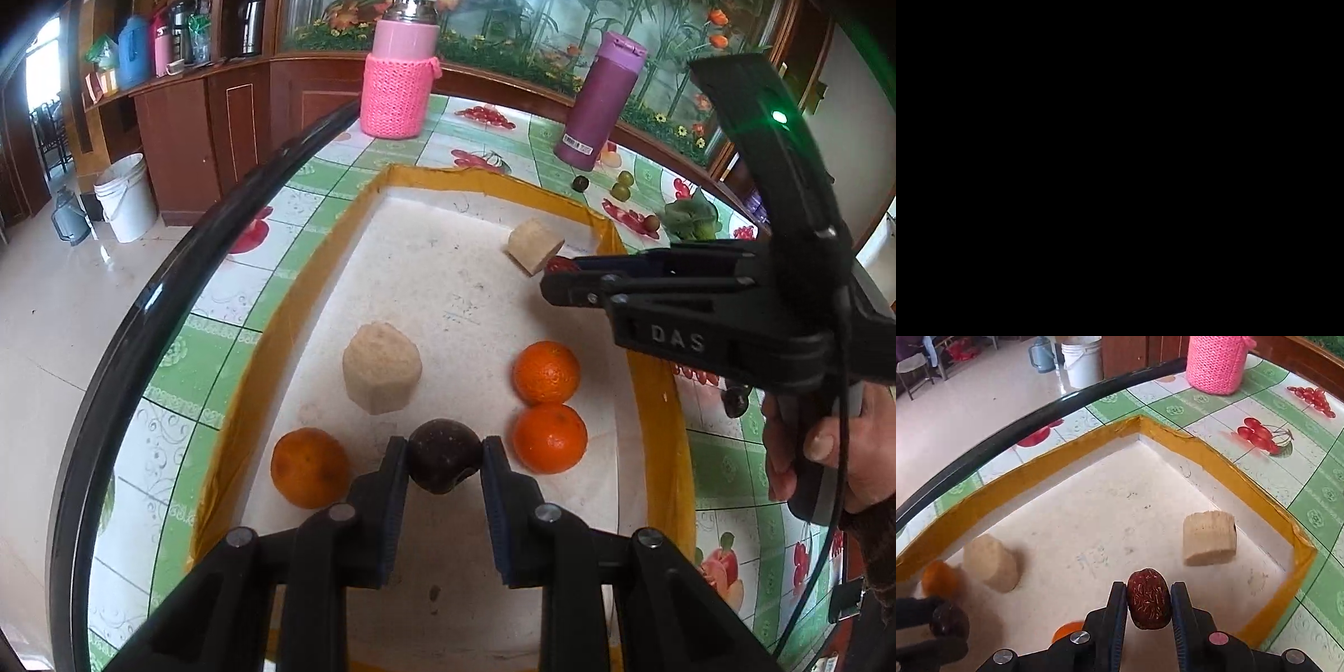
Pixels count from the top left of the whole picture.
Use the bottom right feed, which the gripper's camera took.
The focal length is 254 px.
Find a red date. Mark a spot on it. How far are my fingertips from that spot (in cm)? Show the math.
Where the fingertips would meet: at (1147, 593), depth ≈ 12.9 cm
Red date: at (1149, 604), depth ≈ 11.1 cm
Forward = object depth − fingertip depth = 11.1 − 12.9 = -1.8 cm
Right of the fingertips ≈ 0.0 cm
Down from the fingertips ≈ 0.0 cm
Total distance = √(forward² + right² + down²) = √((-1.8)² + 0.0² + 0.0²) = 1.8 cm
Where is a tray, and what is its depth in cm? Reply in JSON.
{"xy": [1264, 500], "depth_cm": 15.5}
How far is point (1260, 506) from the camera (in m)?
0.160
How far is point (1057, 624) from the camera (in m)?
0.151
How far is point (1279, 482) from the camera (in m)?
0.221
